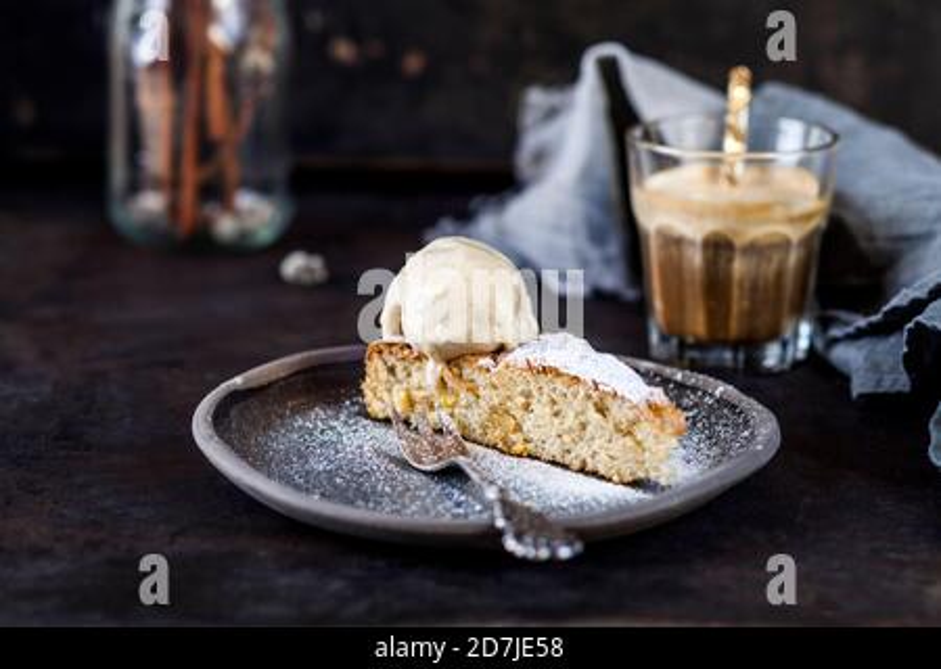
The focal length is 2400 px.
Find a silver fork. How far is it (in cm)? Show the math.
Pixel: (507, 511)
Opposite edges: (389, 408), (569, 559)
Apparent size = √((569 − 389)² + (559 − 408)²) = 235 px
Actual size ≈ 7.7 cm
Distance from the camera = focal length × actual size / apparent size = 2400 × 7.7 / 235 = 78.6 cm
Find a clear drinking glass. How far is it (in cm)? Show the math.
Pixel: (730, 237)
Opposite edges: (722, 118), (730, 366)
Apparent size = √((730 − 722)² + (366 − 118)²) = 248 px
Actual size ≈ 10.6 cm
Distance from the camera = focal length × actual size / apparent size = 2400 × 10.6 / 248 = 102.6 cm
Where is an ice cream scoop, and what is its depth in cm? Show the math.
Pixel: (458, 302)
Opposite edges: (385, 297), (532, 306)
Apparent size = √((532 − 385)² + (306 − 297)²) = 147 px
Actual size ≈ 5.5 cm
Distance from the camera = focal length × actual size / apparent size = 2400 × 5.5 / 147 = 89.8 cm
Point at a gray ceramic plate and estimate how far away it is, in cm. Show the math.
Pixel: (389, 498)
Opposite edges: (201, 448), (758, 469)
Apparent size = √((758 − 201)² + (469 − 448)²) = 557 px
Actual size ≈ 20.0 cm
Distance from the camera = focal length × actual size / apparent size = 2400 × 20.0 / 557 = 86.2 cm
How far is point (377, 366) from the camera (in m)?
0.923
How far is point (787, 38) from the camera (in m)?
1.360
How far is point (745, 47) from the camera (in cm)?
137.5
